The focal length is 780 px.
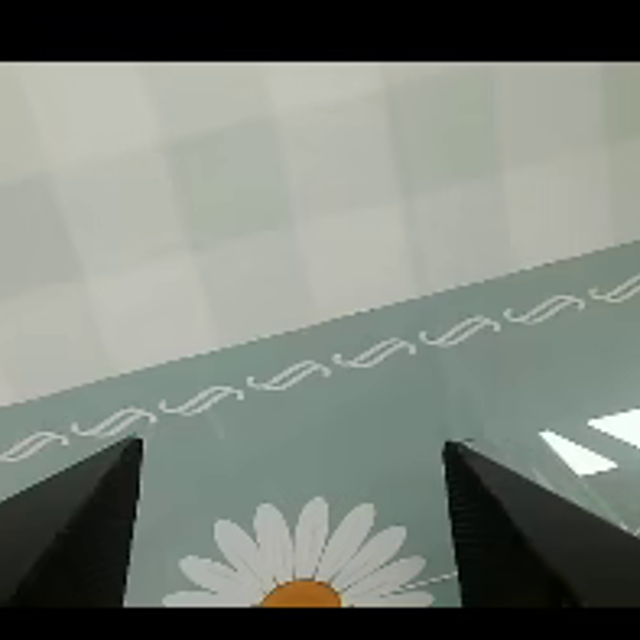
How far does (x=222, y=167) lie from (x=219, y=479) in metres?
0.12

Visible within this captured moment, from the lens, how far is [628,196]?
30.0 cm

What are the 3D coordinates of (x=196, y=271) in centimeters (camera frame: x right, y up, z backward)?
(-4.5, 1.8, -28.3)

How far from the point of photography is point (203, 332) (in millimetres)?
290

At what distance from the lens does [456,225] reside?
0.961ft

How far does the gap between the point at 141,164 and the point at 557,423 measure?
196mm

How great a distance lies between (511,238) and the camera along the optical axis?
29.8 centimetres

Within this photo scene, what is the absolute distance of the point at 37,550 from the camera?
0.255 ft

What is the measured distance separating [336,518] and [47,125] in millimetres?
189

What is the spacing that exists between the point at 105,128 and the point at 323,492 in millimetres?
164

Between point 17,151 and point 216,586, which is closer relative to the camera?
point 17,151

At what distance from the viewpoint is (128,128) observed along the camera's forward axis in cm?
26.4

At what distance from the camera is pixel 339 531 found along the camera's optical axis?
1.073 ft

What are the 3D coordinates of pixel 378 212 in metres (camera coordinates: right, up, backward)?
(0.021, 0.039, -0.287)

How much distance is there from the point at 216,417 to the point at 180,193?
0.09m

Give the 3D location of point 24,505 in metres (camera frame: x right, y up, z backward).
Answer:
(-0.034, -0.021, -0.089)

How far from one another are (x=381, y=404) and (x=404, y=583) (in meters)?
0.09

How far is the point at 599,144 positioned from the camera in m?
0.29

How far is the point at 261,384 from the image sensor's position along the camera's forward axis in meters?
0.30
